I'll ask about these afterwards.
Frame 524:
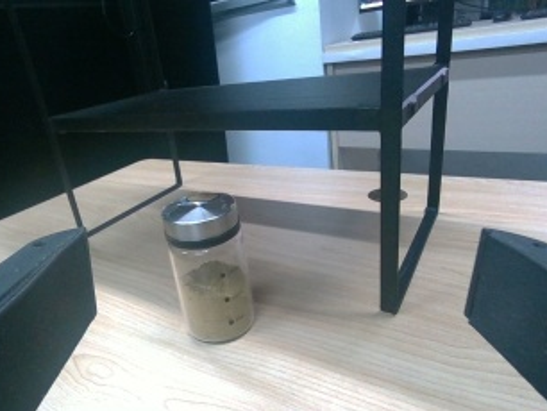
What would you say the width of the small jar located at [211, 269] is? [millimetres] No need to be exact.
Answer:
69
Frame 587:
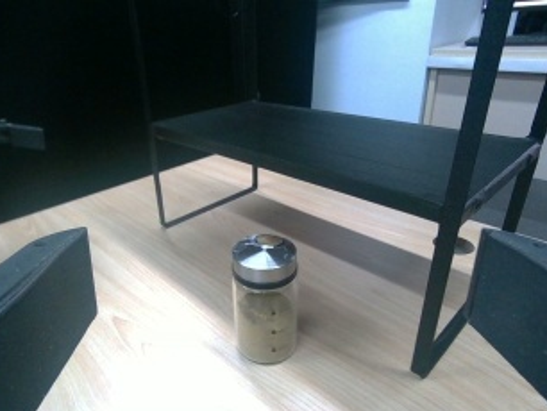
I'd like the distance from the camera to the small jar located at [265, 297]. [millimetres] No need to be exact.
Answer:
407
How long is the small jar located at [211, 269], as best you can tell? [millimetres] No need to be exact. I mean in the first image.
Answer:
152
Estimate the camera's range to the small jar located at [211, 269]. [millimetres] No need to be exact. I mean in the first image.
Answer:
362
